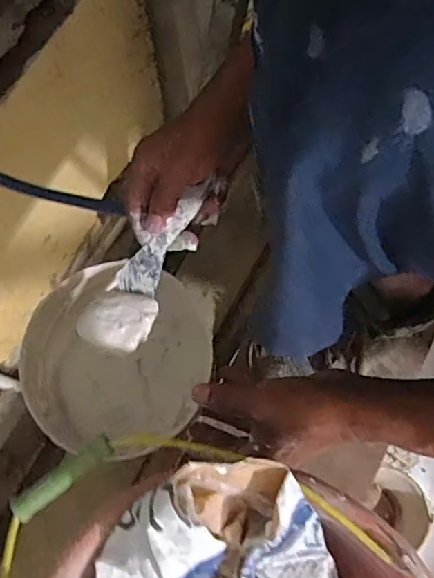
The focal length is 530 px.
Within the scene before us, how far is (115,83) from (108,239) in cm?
49.0

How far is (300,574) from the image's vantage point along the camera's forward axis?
1.142ft

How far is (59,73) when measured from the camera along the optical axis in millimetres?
963

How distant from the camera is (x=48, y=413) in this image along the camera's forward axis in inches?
19.39

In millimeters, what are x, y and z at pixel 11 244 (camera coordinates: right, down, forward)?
(-415, -91, 1077)

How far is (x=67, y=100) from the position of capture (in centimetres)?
102.7

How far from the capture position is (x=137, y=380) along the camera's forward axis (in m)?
0.55

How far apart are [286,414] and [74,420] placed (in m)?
0.21

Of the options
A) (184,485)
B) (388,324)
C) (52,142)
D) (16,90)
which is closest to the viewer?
(184,485)

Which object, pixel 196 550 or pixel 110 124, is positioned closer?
pixel 196 550

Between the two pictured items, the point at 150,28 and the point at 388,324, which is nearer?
the point at 388,324

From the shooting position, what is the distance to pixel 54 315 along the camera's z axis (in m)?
0.52

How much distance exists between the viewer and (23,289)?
119.9 cm

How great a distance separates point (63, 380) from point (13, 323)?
2.536ft

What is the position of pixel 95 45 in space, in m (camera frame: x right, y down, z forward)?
(-0.234, -0.466, 1.024)

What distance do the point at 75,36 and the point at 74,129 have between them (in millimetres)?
198

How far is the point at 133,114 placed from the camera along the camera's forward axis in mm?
1311

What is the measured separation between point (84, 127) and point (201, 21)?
337 millimetres

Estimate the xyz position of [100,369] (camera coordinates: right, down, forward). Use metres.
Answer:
(-0.116, 0.081, 0.534)

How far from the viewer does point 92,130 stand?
3.813 ft

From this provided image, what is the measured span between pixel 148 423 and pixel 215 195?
0.23 meters

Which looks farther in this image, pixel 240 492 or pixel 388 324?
pixel 388 324

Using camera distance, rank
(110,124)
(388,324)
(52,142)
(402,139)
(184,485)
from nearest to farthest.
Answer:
1. (402,139)
2. (184,485)
3. (388,324)
4. (52,142)
5. (110,124)
